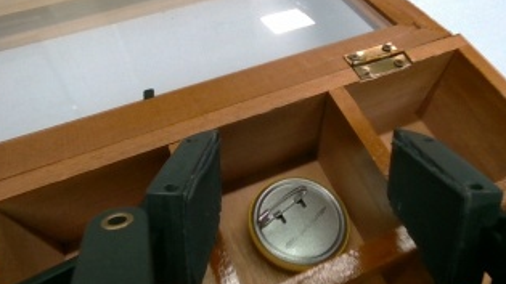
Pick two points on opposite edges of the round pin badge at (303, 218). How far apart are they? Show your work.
Actual size ≈ 3.9 cm
Endpoints: (255, 245), (337, 200)
Apparent size = √((337 - 255)² + (245 - 200)²) = 94 px
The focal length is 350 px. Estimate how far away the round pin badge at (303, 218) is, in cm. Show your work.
Distance = focal length · actual size / apparent size = 350 · 3.9 / 94 = 14.5 cm
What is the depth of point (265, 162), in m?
0.160
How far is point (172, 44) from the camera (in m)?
0.195
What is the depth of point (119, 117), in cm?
13.0
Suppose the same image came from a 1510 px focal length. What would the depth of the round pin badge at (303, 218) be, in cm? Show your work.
Distance = focal length · actual size / apparent size = 1510 · 3.9 / 94 = 62.6 cm
